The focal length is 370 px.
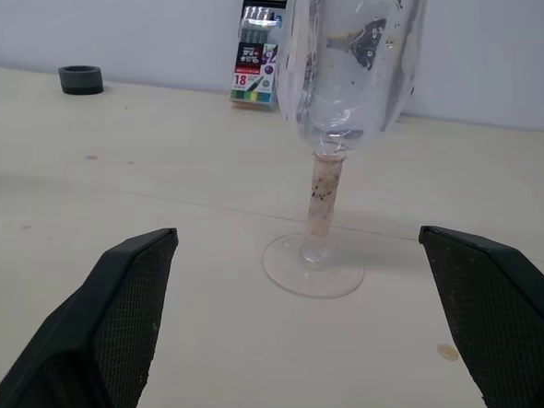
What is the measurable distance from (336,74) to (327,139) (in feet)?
0.12

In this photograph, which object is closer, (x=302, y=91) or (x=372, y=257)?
(x=302, y=91)

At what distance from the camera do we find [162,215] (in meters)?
0.29

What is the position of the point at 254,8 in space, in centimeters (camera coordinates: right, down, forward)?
(-2.8, -31.3, 58.0)

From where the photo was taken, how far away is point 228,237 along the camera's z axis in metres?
0.27

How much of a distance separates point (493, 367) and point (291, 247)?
0.19 metres

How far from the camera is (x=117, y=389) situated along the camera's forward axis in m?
0.06

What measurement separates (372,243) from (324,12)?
166 mm

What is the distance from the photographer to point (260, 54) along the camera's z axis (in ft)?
1.88

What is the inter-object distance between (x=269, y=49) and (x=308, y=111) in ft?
1.39

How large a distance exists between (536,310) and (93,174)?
0.35 metres

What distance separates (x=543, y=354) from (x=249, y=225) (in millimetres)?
232

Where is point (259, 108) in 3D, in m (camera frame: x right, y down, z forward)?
(-0.021, -0.156, 0.594)

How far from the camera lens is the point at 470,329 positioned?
0.08 meters

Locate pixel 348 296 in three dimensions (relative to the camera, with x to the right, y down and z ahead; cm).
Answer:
(4.7, 5.6, 22.3)

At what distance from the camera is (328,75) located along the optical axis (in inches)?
7.28

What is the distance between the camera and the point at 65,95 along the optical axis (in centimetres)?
58.2

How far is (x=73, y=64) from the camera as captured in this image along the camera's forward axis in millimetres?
698

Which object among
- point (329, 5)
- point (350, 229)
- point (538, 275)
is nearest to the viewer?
point (538, 275)

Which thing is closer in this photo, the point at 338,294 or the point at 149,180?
the point at 338,294

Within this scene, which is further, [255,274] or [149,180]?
[149,180]

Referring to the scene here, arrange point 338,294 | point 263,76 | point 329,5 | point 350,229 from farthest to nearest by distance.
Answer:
point 263,76, point 350,229, point 338,294, point 329,5

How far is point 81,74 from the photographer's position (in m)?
0.58
